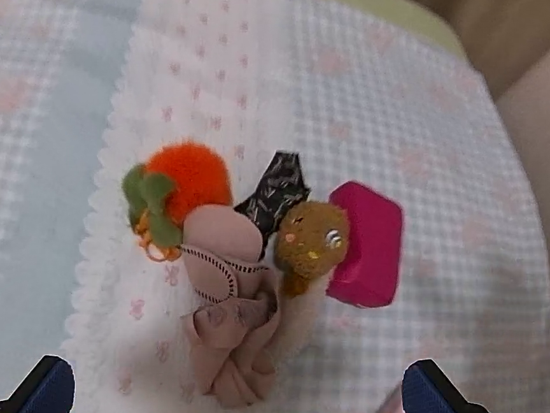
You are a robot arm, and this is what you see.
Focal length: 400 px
<question>If the photo were cut along a vertical line running between the orange pom-pom and the magenta pouch, which piece would hold the orange pom-pom, the right or left one?</question>
<answer>Left.</answer>
<question>To switch this shot from landscape to portrait, suppose you rotate it a quarter turn to the left, counterclockwise. Would the magenta pouch then sit below or above the orange pom-pom?</question>
<answer>Above.</answer>
<question>In a top-to-bottom list of what's in the photo, would the magenta pouch be placed ahead of the orange pom-pom?</question>
<answer>No.</answer>
